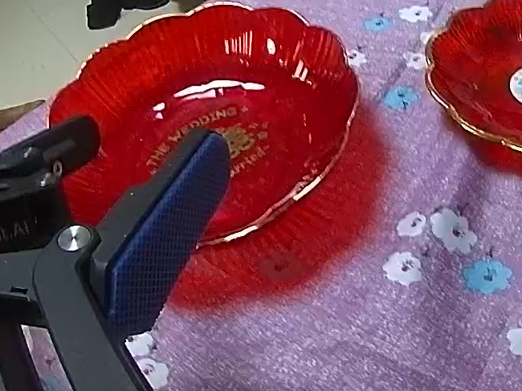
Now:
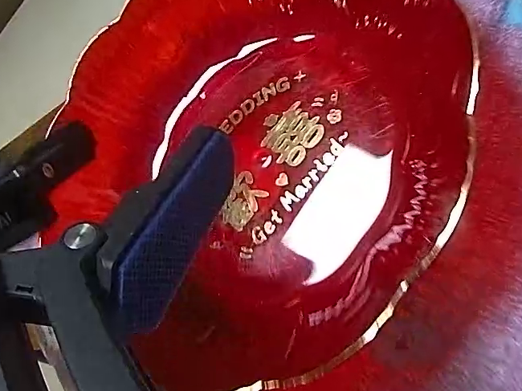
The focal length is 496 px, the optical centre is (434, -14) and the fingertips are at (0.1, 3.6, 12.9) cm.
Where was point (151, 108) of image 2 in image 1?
[131, 107]
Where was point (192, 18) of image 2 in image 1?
[176, 55]
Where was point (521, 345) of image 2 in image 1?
[353, 274]
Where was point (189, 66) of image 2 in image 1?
[165, 87]
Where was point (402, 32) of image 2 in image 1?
[320, 92]
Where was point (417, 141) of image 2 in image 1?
[309, 154]
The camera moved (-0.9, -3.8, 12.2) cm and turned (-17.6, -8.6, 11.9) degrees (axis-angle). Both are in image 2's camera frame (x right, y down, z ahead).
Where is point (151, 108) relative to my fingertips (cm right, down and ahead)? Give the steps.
In image 1: (131, 107)
Lens distortion: too large to triangulate
Estimated depth ≈ 21.7 cm
Right of the camera ≈ -14.4 cm
Down from the camera ≈ 6.2 cm
Offset = (right, down, depth) - fingertips = (-14.4, 6.2, 21.7) - (0.1, 3.6, 12.9) = (-14.5, 2.6, 8.8) cm
Between the fingers? no
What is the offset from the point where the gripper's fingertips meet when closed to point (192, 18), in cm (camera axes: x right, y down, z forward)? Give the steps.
In image 1: (176, 55)
Lens distortion: too large to triangulate
Estimated depth ≈ 23.1 cm
Right of the camera ≈ -12.4 cm
Down from the camera ≈ 1.6 cm
Offset = (right, down, depth) - fingertips = (-12.4, 1.6, 23.1) - (0.1, 3.6, 12.9) = (-12.5, -2.0, 10.2) cm
Between the fingers? no
